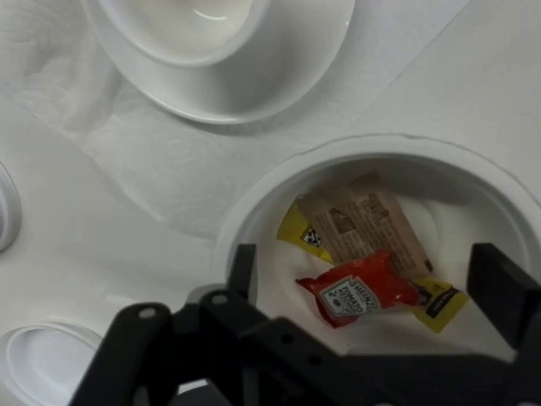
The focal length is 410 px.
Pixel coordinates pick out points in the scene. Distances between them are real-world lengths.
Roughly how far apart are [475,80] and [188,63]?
0.129 meters

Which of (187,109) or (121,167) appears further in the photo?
(121,167)

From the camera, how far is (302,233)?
8.98 inches

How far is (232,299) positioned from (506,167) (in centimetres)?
15.8

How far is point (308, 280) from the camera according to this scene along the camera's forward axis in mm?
238

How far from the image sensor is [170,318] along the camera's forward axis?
0.356ft

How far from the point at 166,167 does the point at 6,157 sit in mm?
103

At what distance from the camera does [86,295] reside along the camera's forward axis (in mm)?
287

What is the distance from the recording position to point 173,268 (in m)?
0.263

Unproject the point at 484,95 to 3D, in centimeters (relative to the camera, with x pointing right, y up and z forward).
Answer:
(10.0, 5.0, 18.9)

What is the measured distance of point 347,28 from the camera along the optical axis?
0.179 metres

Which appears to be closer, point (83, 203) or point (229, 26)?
point (229, 26)

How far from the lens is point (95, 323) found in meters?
0.296

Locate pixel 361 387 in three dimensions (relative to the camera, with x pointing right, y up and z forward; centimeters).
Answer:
(1.7, -3.4, 7.4)

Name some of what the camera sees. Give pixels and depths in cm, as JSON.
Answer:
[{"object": "brown sachet", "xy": [375, 231], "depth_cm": 21.4}, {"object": "white bowl", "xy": [403, 145], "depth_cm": 16.1}, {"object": "yellow packet", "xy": [297, 228], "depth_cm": 22.8}, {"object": "red ketchup packet", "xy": [355, 291], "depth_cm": 21.7}]

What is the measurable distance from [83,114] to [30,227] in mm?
92

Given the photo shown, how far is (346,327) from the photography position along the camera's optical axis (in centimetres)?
24.7

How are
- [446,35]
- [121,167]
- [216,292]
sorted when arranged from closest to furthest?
[216,292] < [446,35] < [121,167]
